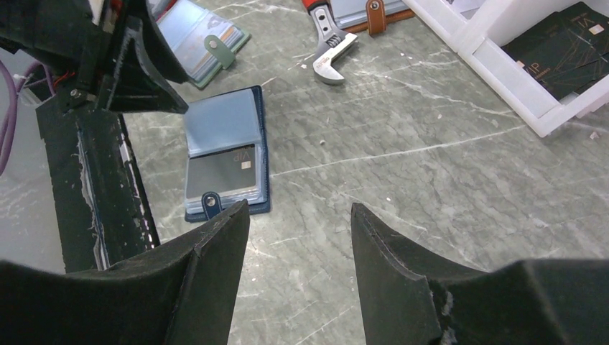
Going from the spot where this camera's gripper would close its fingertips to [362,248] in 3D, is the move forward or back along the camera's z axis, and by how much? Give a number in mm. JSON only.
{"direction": "back", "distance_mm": 37}

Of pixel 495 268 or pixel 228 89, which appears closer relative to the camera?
pixel 495 268

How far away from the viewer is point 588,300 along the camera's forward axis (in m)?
0.03

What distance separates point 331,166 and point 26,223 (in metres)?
0.42

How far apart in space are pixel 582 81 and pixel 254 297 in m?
0.40

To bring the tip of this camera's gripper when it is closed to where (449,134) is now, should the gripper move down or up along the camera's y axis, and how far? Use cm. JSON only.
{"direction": "up", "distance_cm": 5.8}

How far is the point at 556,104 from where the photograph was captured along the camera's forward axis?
269 mm

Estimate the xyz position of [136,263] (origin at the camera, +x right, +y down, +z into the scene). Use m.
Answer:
(-0.043, 0.023, 0.076)

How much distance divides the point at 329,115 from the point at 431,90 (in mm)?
117

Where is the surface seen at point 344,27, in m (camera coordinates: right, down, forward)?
(0.044, -0.184, 0.399)

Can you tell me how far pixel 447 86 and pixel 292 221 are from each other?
22.8 cm

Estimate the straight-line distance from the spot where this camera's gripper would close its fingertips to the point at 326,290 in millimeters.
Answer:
186

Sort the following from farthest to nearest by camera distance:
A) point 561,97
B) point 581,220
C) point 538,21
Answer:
point 538,21 > point 561,97 > point 581,220

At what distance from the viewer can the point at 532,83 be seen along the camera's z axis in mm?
280

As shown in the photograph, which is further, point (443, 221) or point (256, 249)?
point (256, 249)

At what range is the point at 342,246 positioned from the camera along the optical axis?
0.32m

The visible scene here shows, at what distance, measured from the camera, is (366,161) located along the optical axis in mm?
340

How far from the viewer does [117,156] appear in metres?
0.42

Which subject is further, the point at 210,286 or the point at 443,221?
the point at 443,221

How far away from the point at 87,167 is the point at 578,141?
1.898ft

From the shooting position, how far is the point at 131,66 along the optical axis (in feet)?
0.90

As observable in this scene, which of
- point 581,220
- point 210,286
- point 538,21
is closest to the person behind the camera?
point 210,286

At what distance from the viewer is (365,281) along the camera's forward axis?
104mm

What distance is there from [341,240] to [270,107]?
186 mm

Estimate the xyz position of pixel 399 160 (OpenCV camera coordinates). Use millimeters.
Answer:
(95, -11, 332)

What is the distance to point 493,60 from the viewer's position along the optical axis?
301 mm

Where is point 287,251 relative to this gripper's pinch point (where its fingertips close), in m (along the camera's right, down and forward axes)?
(-0.018, 0.066, 0.177)
